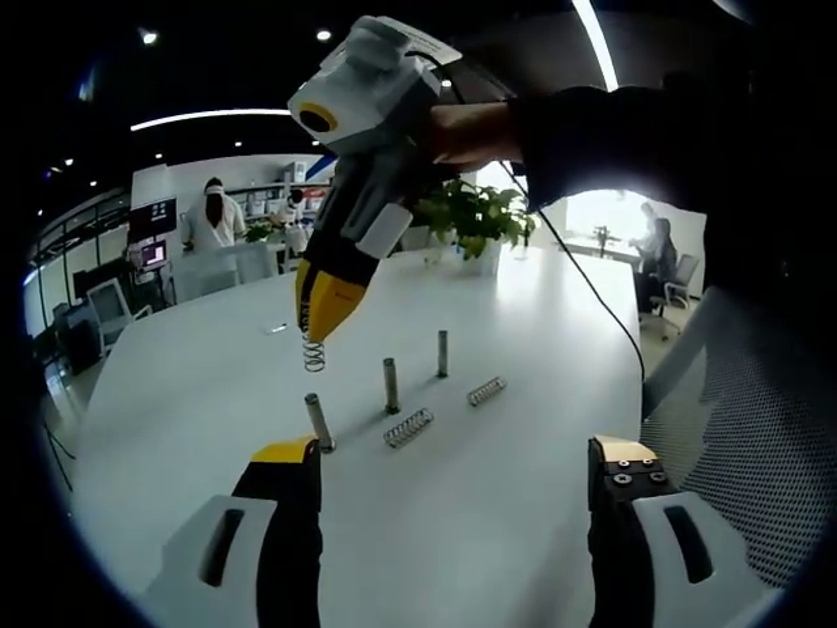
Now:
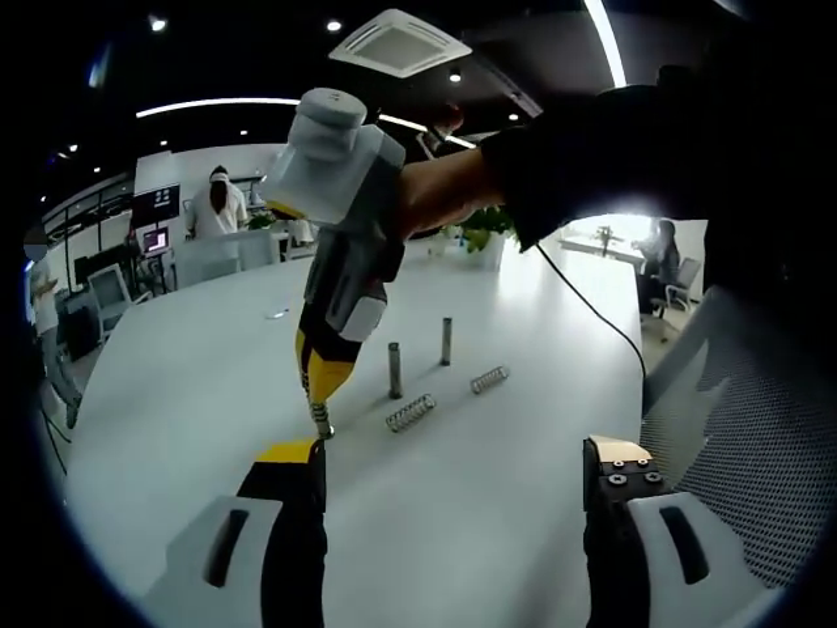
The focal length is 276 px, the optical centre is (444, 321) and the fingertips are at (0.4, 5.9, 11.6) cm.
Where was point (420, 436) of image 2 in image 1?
[418, 450]
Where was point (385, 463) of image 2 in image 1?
[383, 478]
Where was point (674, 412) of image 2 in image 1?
[674, 416]
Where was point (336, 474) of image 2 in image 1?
[335, 489]
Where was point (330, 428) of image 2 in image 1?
[331, 442]
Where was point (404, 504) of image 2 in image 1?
[402, 518]
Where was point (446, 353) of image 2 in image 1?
[443, 366]
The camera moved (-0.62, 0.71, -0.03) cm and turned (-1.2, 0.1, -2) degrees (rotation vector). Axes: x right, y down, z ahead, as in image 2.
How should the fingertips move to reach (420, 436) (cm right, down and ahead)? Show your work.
In image 1: (418, 450)
Lens distortion: small
Without the rotation = (418, 450) rotated by (1.2, -0.1, 2) degrees = (413, 442)
Shift in x = 413 − 420 = -7 px, too small to triangulate
Estimated depth ≈ 22.3 cm
Right of the camera ≈ -2.0 cm
Down from the camera ≈ 9.9 cm
Offset = (right, down, depth) − fingertips = (-2.0, 9.9, 22.3) − (0.4, 5.9, 11.6) = (-2.4, 4.0, 10.7) cm
Between the fingers? no
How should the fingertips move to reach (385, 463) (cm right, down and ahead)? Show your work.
In image 1: (383, 478)
Lens distortion: too large to triangulate
Estimated depth ≈ 19.1 cm
Right of the camera ≈ -4.6 cm
Down from the camera ≈ 11.1 cm
Offset = (right, down, depth) − fingertips = (-4.6, 11.1, 19.1) − (0.4, 5.9, 11.6) = (-5.0, 5.2, 7.5) cm
Between the fingers? no
